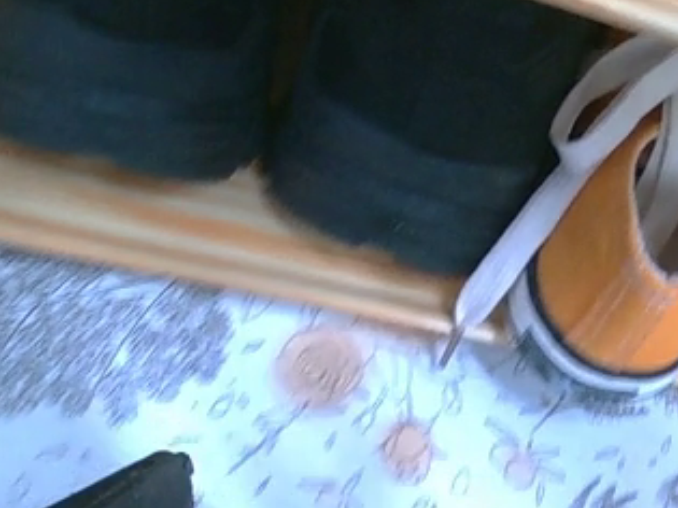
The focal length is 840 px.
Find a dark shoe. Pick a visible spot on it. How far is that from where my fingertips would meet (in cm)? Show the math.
Where the fingertips would meet: pixel (440, 474), depth ≈ 14.9 cm
Dark shoe: pixel (410, 151), depth ≈ 22.6 cm
Forward = object depth - fingertip depth = 22.6 - 14.9 = 7.7 cm
Right of the fingertips ≈ -1.0 cm
Down from the fingertips ≈ -7.7 cm
Straight-line distance = √(forward² + right² + down²) = √(7.7² + (-1.0)² + (-7.7)²) = 10.9 cm
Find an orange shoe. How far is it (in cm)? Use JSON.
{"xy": [612, 201], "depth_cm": 23.2}
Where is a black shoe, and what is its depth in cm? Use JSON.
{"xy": [119, 13], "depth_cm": 20.5}
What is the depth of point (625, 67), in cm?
24.2
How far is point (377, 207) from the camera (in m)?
0.24
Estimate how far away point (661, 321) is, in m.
0.22
